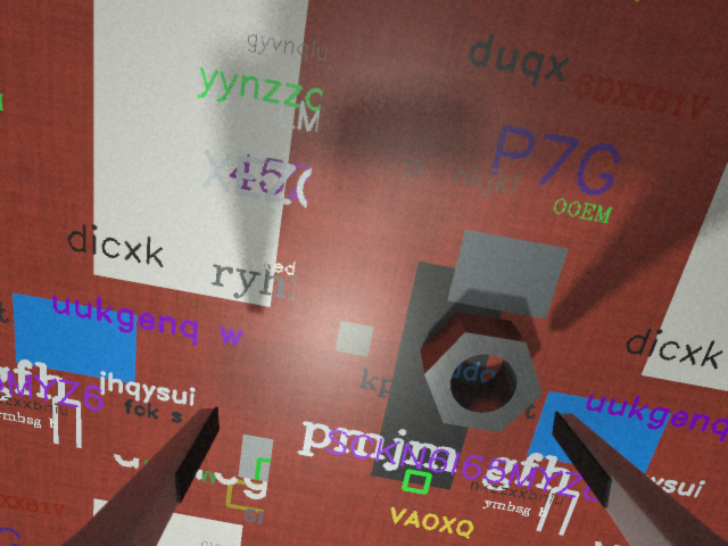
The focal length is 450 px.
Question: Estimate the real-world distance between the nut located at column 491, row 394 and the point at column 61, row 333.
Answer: 18.2cm.

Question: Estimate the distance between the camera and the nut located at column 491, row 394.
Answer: 17.9cm.

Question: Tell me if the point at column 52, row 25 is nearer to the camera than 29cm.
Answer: Yes.

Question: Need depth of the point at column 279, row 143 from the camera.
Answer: 16.5cm.

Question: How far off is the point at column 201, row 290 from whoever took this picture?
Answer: 18.3cm.

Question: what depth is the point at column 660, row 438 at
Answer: 19.3cm.

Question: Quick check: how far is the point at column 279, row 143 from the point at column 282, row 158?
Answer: 0.5cm.

